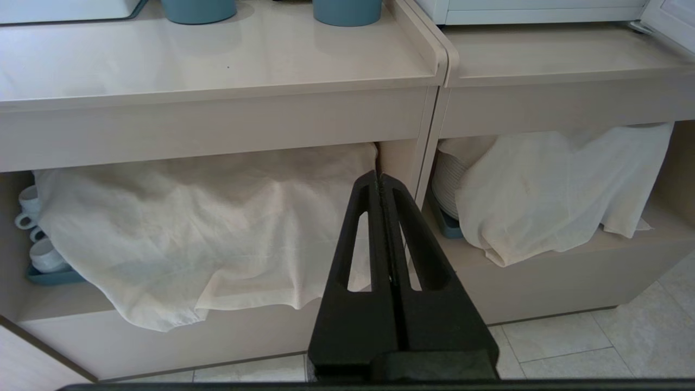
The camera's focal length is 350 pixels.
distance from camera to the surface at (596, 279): 101.9 centimeters
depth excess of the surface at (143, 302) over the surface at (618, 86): 22.8 centimeters
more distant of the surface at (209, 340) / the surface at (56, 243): the surface at (209, 340)
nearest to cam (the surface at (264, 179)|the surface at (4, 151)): the surface at (4, 151)
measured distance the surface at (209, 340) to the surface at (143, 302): 23.3 centimeters
